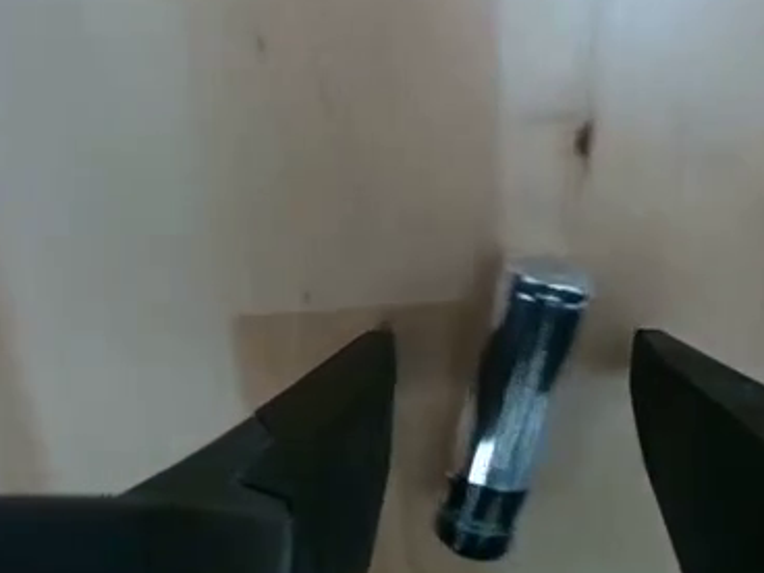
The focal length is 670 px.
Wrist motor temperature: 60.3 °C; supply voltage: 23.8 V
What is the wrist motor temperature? The wrist motor temperature is 60.3 °C.
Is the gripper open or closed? It is open
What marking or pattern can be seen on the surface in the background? The pale surface looks like wood, with visible seams and a small dark knot-like spot.
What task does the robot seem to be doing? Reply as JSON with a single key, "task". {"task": "picking up or putting down a small cylindrical object"}
